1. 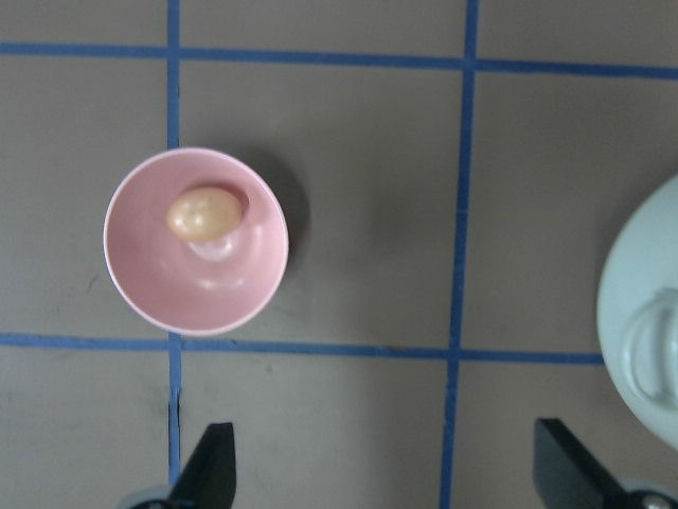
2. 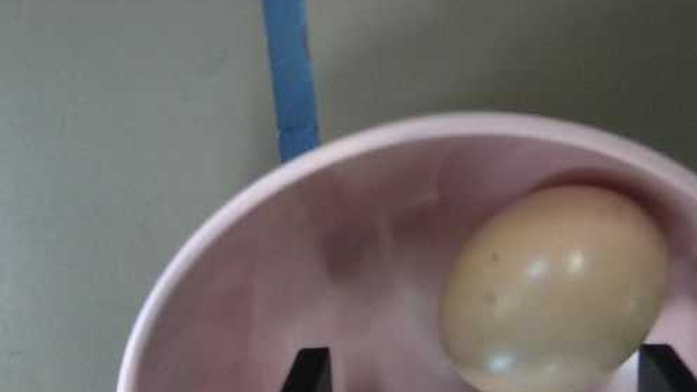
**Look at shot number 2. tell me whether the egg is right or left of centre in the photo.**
Right.

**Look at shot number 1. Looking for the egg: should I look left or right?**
Left.

